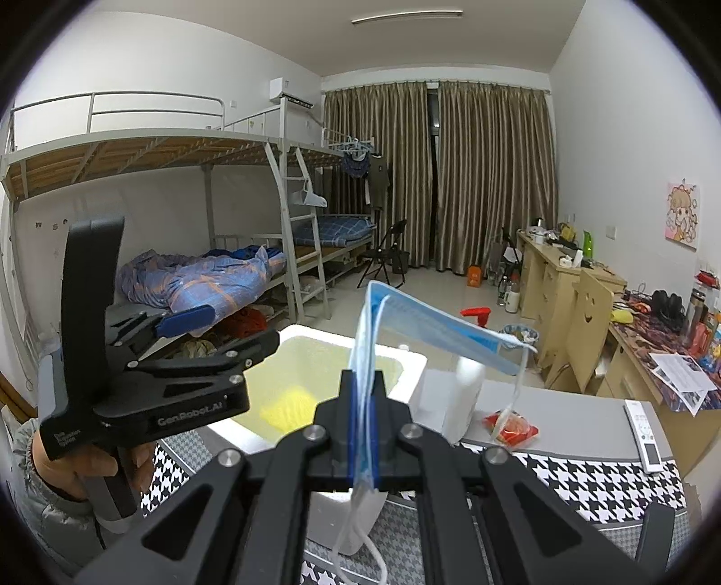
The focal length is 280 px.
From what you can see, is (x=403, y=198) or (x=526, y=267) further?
(x=403, y=198)

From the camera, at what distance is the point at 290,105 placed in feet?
9.50

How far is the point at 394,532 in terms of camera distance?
0.751ft

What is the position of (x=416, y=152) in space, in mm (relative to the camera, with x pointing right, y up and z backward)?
(746, 2076, -3259)

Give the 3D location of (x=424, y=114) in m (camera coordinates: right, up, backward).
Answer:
(0.849, 2.592, -2.995)

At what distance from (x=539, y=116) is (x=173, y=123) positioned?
13.594ft

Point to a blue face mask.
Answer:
(424, 324)

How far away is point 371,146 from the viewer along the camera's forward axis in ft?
10.80

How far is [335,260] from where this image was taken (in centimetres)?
336.8

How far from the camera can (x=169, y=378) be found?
11.9cm

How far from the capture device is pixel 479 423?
37.8 centimetres

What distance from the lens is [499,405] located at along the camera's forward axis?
40.8 centimetres

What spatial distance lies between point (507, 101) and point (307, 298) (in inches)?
138.30

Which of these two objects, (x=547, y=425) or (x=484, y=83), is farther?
(x=484, y=83)

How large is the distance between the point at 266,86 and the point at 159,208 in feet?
6.67

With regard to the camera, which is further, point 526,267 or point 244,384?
point 526,267

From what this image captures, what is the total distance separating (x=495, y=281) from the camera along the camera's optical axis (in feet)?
10.29

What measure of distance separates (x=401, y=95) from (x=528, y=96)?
1776mm
